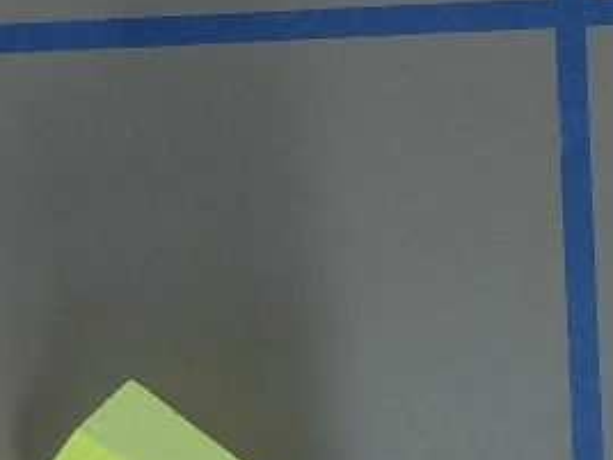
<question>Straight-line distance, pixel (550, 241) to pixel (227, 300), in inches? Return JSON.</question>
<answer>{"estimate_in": 4.3}</answer>
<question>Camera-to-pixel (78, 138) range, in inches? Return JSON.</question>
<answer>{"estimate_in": 14.1}</answer>
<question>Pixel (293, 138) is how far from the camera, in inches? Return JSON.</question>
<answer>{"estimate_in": 13.9}</answer>
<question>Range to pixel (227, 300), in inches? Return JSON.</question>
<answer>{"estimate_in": 14.1}</answer>
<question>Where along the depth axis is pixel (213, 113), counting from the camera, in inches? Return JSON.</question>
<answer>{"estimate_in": 13.9}</answer>
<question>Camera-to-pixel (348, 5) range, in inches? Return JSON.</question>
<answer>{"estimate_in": 13.6}</answer>
